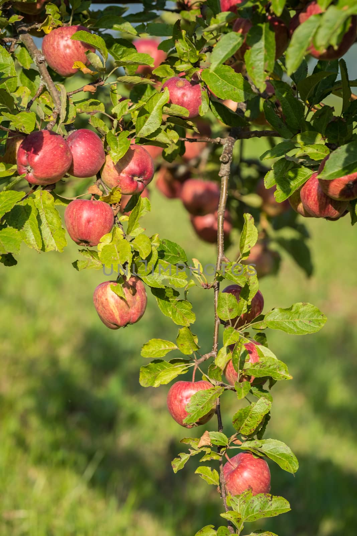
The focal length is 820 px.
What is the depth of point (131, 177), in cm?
116.0
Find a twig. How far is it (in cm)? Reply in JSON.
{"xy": [41, 70], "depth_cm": 118.8}
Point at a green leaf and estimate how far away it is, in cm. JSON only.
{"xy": [260, 53], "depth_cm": 95.9}
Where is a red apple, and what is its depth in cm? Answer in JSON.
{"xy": [43, 157], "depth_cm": 108.0}
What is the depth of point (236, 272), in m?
1.14
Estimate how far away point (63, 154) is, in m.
1.11
